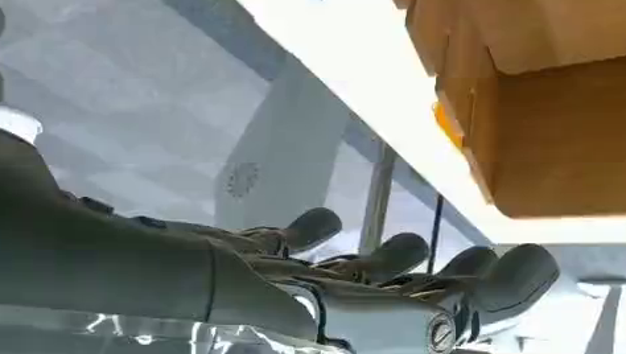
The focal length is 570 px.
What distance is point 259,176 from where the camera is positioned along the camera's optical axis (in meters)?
1.372

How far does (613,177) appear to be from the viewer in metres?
0.178

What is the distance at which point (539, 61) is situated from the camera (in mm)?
208

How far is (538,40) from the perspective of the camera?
20.2cm

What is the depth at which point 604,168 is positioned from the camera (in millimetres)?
182

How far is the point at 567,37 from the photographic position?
19.6 centimetres

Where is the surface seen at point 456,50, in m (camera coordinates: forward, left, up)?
(0.191, -0.050, 0.044)

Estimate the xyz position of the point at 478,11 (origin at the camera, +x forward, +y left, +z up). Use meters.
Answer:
(0.203, -0.062, 0.062)

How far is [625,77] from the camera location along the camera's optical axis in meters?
0.189

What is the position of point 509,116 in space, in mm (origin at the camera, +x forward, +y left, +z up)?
(212, -76, 23)

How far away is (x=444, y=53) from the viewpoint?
184 mm

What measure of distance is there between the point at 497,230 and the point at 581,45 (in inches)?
17.70

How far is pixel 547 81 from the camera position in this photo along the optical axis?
0.207m
